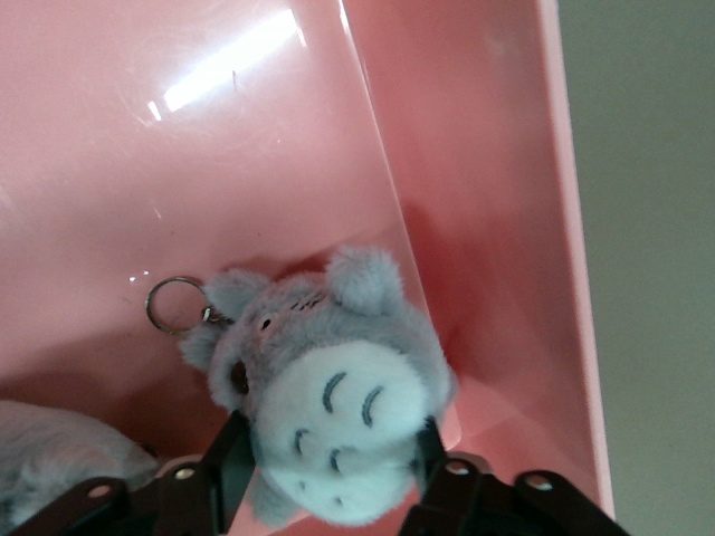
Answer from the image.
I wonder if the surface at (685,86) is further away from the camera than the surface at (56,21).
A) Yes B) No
A
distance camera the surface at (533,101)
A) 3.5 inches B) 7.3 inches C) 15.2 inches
A
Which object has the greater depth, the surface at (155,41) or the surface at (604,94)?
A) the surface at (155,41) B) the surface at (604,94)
B
